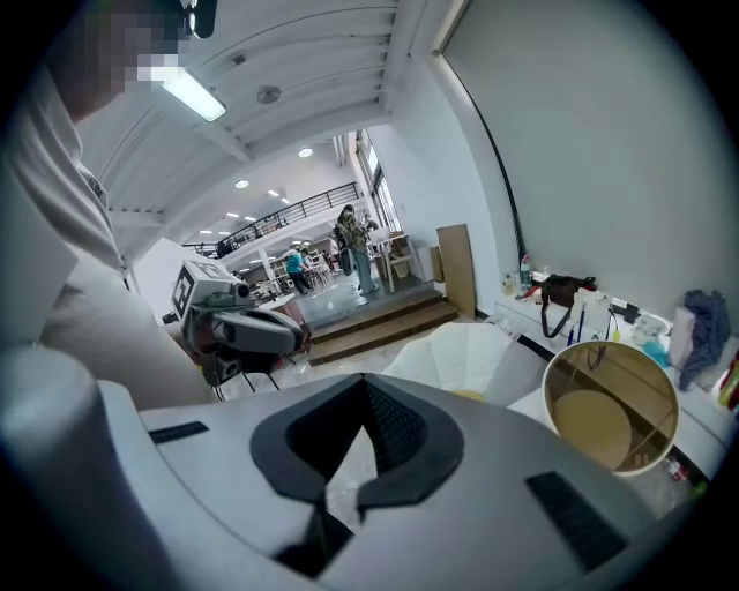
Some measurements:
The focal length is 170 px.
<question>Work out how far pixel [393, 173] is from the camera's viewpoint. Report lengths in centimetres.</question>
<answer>I'd estimate 284.6 centimetres.</answer>
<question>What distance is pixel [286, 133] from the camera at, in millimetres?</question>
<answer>Roughly 1835 millimetres.</answer>
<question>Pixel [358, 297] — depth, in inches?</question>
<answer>Around 120.3 inches.</answer>
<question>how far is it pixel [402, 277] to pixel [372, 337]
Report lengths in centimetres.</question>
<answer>161.4 centimetres or so.</answer>
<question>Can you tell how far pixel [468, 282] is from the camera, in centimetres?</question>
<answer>Looks like 174.8 centimetres.</answer>
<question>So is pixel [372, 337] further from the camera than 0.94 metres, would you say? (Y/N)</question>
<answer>Y.</answer>
